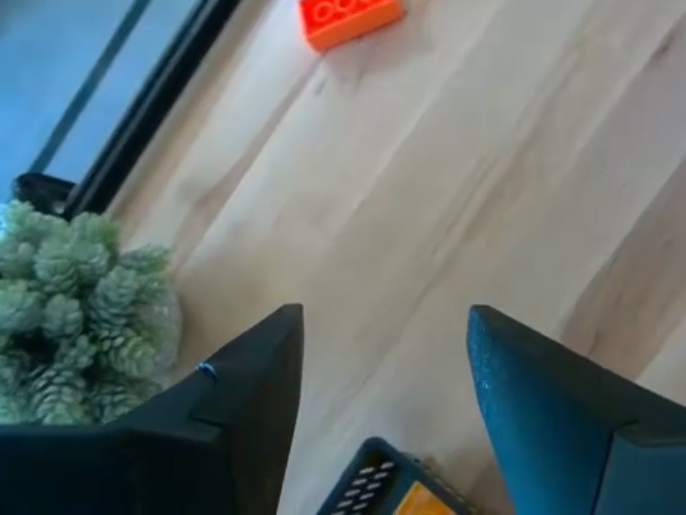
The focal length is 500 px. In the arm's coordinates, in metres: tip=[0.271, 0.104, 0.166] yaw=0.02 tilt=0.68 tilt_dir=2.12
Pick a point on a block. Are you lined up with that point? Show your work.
Block: pixel (356, 5)
Spot straight below the gripper: (494, 345)
Error right in the picture ≈ -0.069 m
Error up in the picture ≈ 0.218 m
Picture right, in the arm's axes = (cos(yaw), sin(yaw)) = (cos(0.02), sin(0.02)) = (1.000, 0.020)
Picture up, in the arm's axes = (-sin(yaw), cos(yaw)) = (-0.020, 1.000)
Move = error right * picture right + error up * picture up = -0.069 * (1.000, 0.020) + 0.218 * (-0.020, 1.000) = (-0.073, 0.217) m
Goal = tip + move = (0.271, 0.104) + (-0.073, 0.217) = (0.198, 0.321) m
Length of the move = sqrt((-0.073)^2 + 0.217^2) = 0.229 m
Lined up (within 0.02 m)? 0.229 >= 0.02, so no
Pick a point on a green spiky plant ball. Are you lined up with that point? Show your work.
Green spiky plant ball: pixel (48, 332)
Spot straight below the gripper: (494, 345)
Error right in the picture ≈ -0.199 m
Error up in the picture ≈ 0.007 m
Picture right, in the arm's axes = (cos(yaw), sin(yaw)) = (cos(0.02), sin(0.02)) = (1.000, 0.020)
Picture up, in the arm's axes = (-sin(yaw), cos(yaw)) = (-0.020, 1.000)
Move = error right * picture right + error up * picture up = -0.199 * (1.000, 0.020) + 0.007 * (-0.020, 1.000) = (-0.199, 0.003) m
Goal = tip + move = (0.271, 0.104) + (-0.199, 0.003) = (0.072, 0.107) m
Length of the move = sqrt((-0.199)^2 + 0.003^2) = 0.199 m
Lined up (within 0.02 m)? 0.199 >= 0.02, so no
